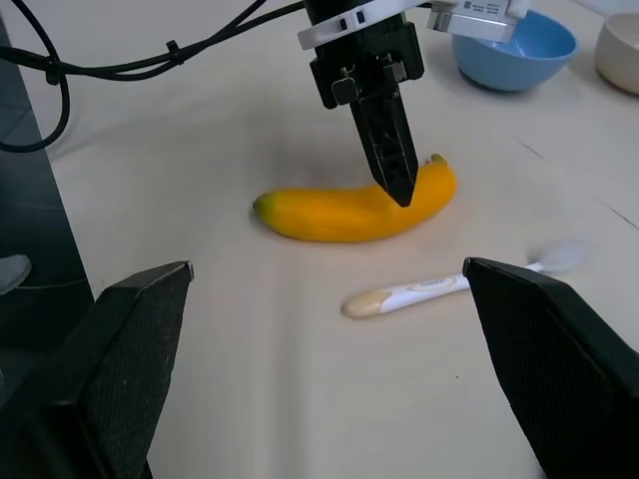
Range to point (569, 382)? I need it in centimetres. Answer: 6.3
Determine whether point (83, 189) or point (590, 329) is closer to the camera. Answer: point (590, 329)
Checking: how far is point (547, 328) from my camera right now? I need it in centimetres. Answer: 6.8
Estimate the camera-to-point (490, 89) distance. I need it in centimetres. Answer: 44.0
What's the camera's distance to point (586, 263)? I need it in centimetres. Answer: 29.2
